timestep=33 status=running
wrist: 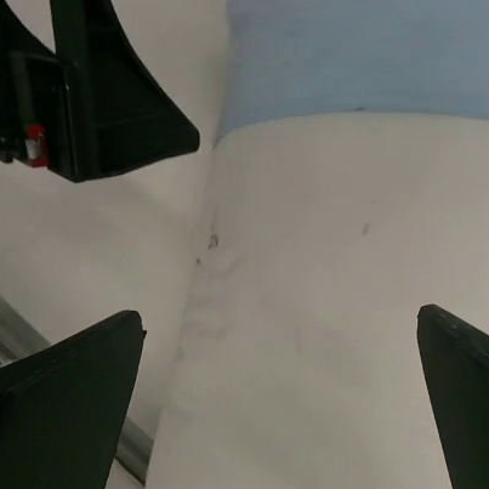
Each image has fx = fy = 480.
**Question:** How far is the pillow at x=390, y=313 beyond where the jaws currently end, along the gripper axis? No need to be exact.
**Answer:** ~6 centimeters

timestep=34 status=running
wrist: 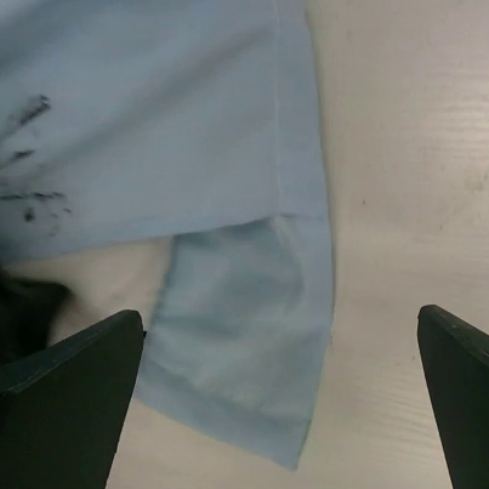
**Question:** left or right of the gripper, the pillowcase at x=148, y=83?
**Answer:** left

